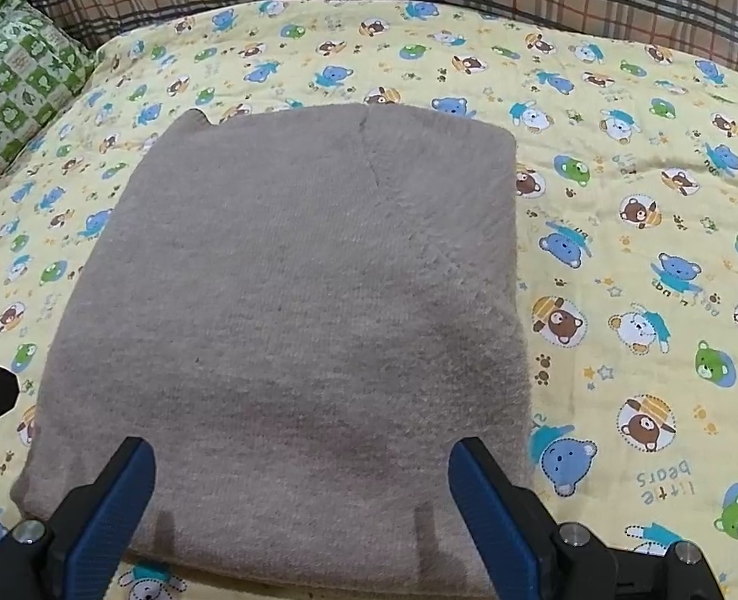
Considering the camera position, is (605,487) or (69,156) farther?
(69,156)

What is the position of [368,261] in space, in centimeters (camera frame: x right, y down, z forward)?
(0.0, -1.6, 18.4)

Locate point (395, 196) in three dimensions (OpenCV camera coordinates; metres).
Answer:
(0.013, -0.050, 0.211)

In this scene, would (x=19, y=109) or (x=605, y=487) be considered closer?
(x=605, y=487)

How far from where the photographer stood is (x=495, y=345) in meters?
0.150

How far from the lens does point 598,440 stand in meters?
0.178

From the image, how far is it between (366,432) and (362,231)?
0.290 ft

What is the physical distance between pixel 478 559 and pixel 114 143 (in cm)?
49.0

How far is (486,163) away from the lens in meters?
0.224

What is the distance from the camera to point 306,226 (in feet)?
0.664

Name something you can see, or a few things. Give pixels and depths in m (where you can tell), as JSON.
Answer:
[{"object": "bed", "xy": [665, 152]}, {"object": "folded grey-brown knitted garment", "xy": [305, 318], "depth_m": 0.172}]

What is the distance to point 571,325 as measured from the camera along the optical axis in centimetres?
22.1

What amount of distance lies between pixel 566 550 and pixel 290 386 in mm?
112

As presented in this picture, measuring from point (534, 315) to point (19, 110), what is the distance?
66.5 cm

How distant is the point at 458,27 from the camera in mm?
378

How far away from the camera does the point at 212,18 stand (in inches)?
17.20

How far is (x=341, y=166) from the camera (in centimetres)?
23.3
